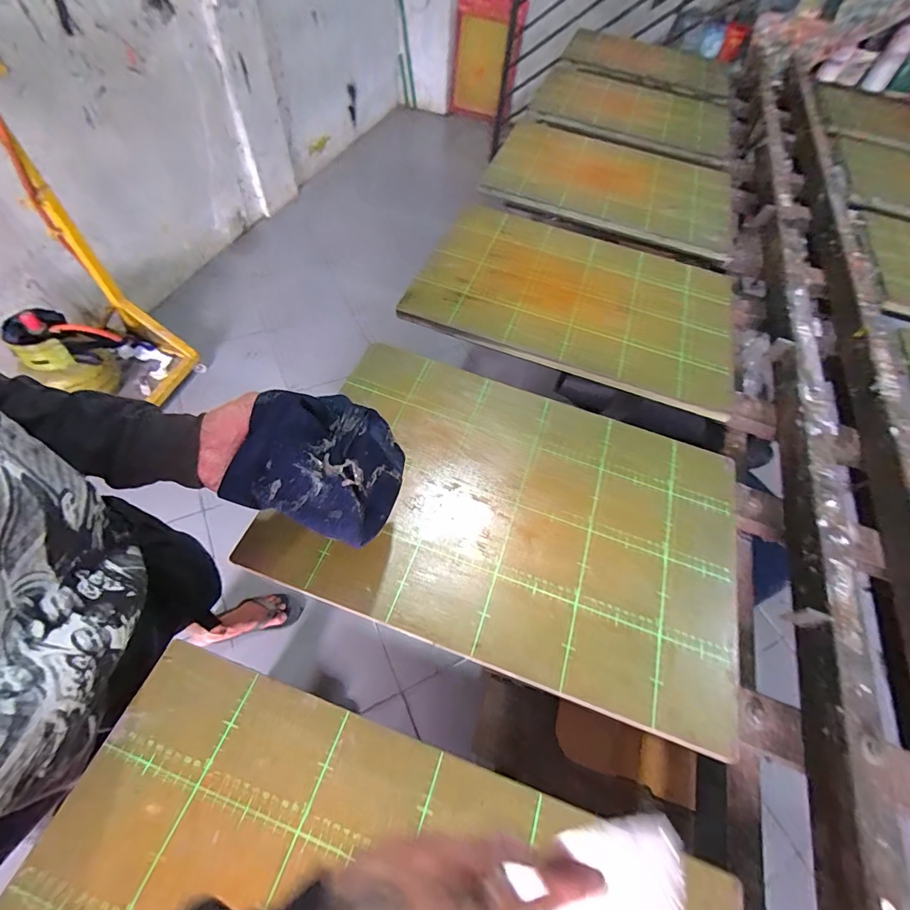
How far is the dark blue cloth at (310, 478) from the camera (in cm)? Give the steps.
Edges: (247, 434), (400, 490)
True size ≈ 16.2 cm
Apparent size = √((400 − 247)² + (490 − 434)²) = 163 px
Focal length ≈ 430 px
Distance from the camera = focal length × true size / apparent size = 430 × 16.2 / 163 = 42.7 cm
